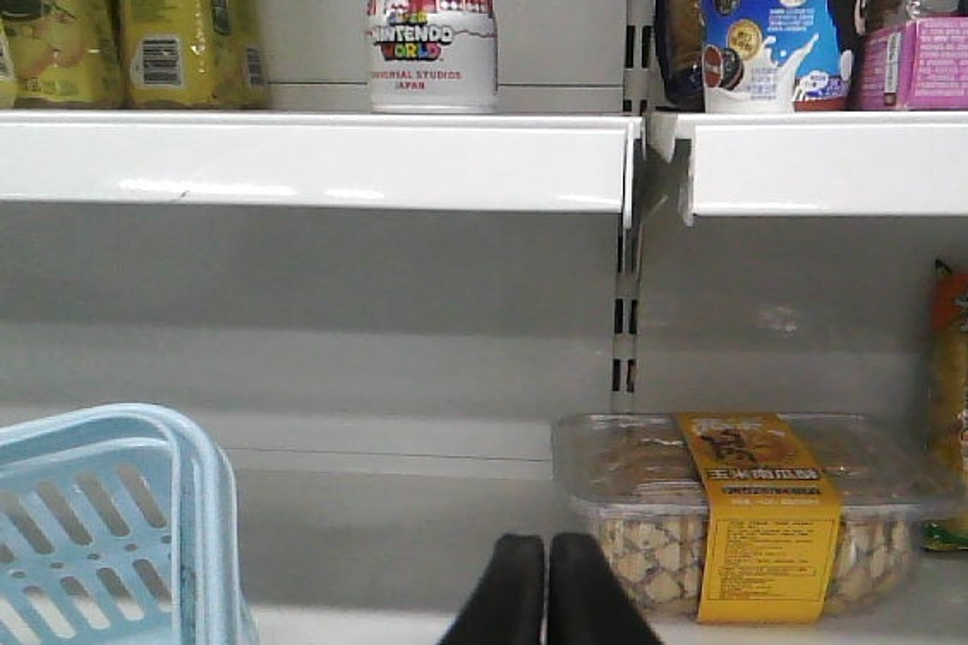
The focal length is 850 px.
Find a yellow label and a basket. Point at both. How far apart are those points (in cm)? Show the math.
Yellow label: pixel (776, 506), depth ≈ 47.1 cm
Basket: pixel (127, 633), depth ≈ 47.6 cm
Gap in the image plane ≈ 36.6 cm
Depth gap = 47.6 - 47.1 = 0.5 cm
Total distance = sqrt(gap in the image plane^2 + depth gap^2) = sqrt(36.6^2 + 0.5^2) = 36.6 cm
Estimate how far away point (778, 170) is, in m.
0.262
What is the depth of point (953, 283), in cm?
60.3
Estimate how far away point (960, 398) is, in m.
0.596
